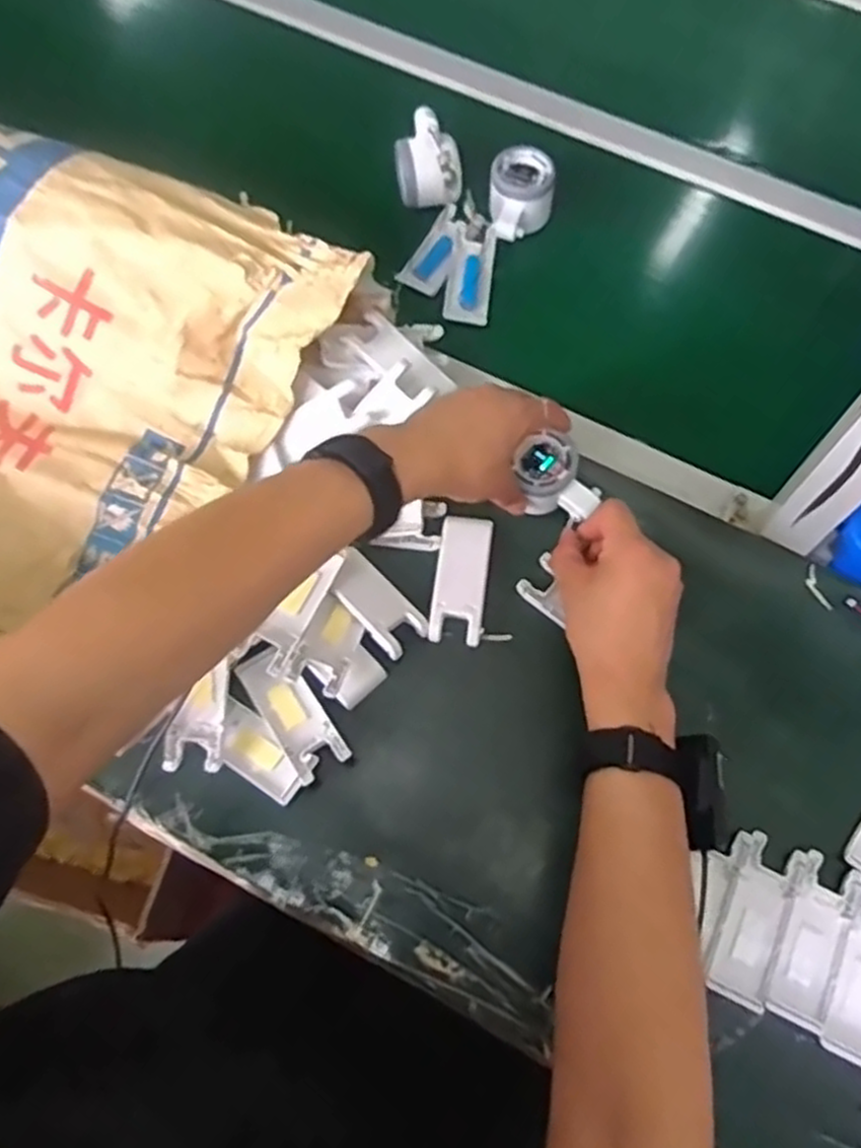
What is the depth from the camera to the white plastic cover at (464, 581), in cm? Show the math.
Edge pixels: (478, 519), (467, 645)
Actual size across the view ≈ 9.8 cm
Size in the image = sqrt((478 - 467)^2 + (645 - 519)^2) = 126 px
Focal length ≈ 770 px
Distance from the camera = focal length * actual size / size in the image = 770 * 9.8 / 126 = 59.9 cm
